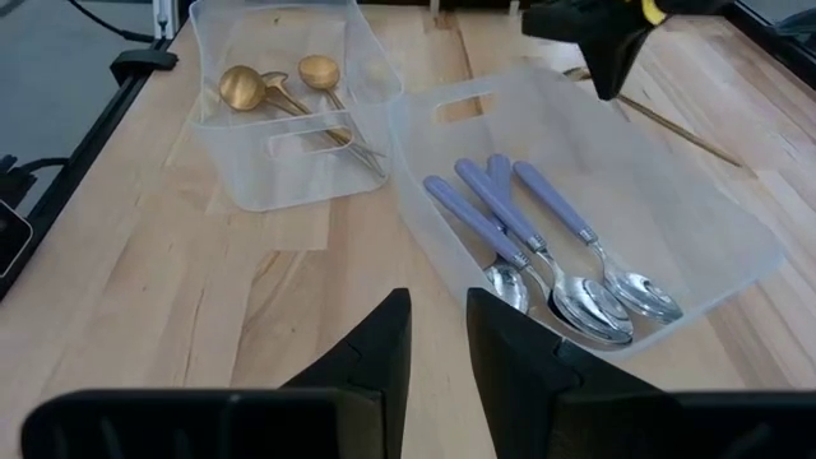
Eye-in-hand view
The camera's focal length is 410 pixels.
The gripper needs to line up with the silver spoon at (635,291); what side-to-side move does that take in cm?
It's 14.0 centimeters to the right.
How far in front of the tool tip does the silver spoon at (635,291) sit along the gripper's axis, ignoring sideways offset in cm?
14.4 centimeters forward.
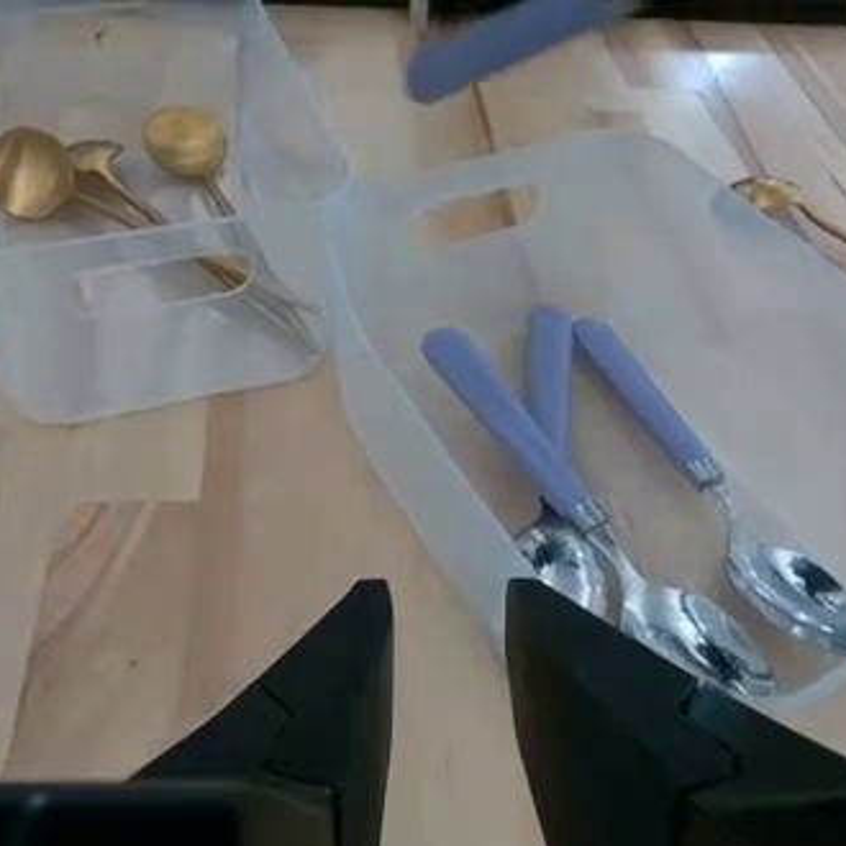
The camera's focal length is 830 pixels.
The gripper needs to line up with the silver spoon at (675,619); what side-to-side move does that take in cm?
It's 7.8 centimeters to the right.
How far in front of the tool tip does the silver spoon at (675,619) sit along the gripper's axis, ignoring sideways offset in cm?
12.7 centimeters forward.
